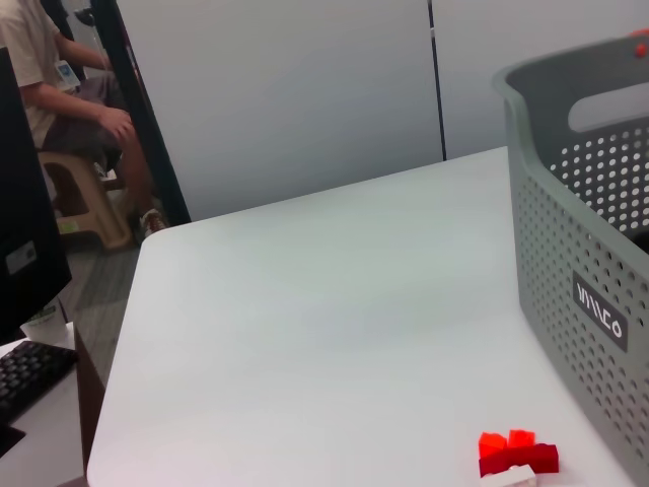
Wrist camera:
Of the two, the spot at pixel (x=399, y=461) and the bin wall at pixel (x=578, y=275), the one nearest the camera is the bin wall at pixel (x=578, y=275).
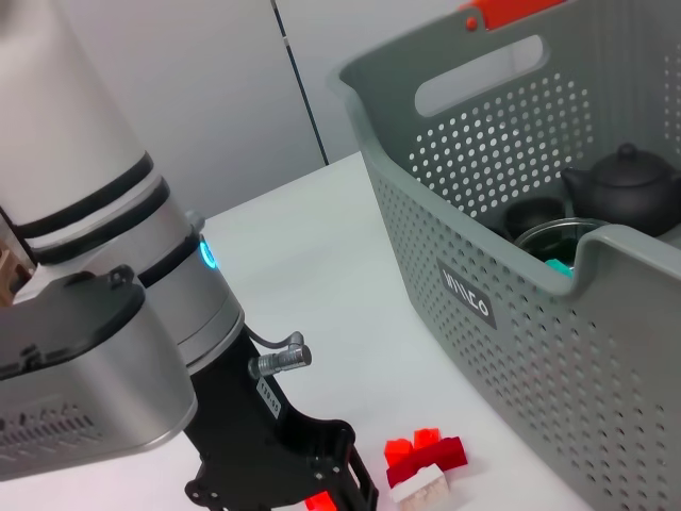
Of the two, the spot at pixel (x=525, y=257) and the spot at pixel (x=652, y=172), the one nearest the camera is the spot at pixel (x=525, y=257).
